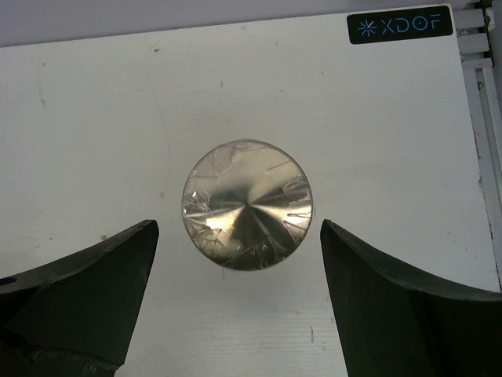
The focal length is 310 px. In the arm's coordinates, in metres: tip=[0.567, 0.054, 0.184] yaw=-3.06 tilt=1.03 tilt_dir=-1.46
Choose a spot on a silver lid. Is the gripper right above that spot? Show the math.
Silver lid: at (247, 204)
Where the gripper would land: (239, 227)
Gap right in the image ≈ 0.004 m
Gap up in the image ≈ 0.012 m
Image right, in the arm's axes = (cos(yaw), sin(yaw)) = (cos(-3.06), sin(-3.06)) = (-0.997, -0.082)
Image up, in the arm's axes = (-sin(yaw), cos(yaw)) = (0.082, -0.997)
Move = gap right × image right + gap up × image up = 0.004 × (-0.997, -0.082) + 0.012 × (0.082, -0.997) = (-0.003, -0.012) m
Goal = tip + move = (0.567, 0.054) + (-0.003, -0.012) = (0.564, 0.042) m
Length of the move = √((-0.003)² + (-0.012)²) = 0.012 m
Lined up (within 0.02 m)? 0.012 < 0.02, so yes
